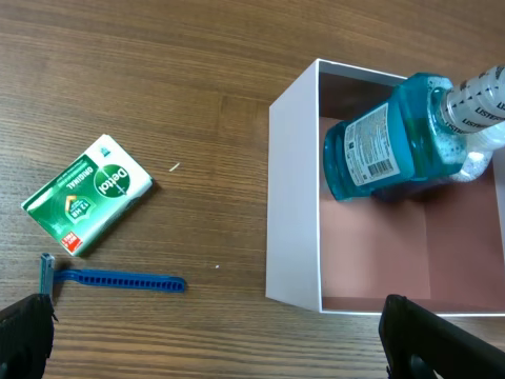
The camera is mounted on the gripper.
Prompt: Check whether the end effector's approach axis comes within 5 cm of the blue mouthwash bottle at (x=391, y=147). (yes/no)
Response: no

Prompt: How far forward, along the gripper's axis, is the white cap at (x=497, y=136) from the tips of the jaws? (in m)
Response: 0.167 m

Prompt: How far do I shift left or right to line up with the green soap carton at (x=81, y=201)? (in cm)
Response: 10.5 cm to the left

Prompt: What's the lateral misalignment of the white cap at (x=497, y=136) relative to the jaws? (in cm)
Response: 20.3 cm to the right

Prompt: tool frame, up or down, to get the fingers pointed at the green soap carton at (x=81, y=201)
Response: down

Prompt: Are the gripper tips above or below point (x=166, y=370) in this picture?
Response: above

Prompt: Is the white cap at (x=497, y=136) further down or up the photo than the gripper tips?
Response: up

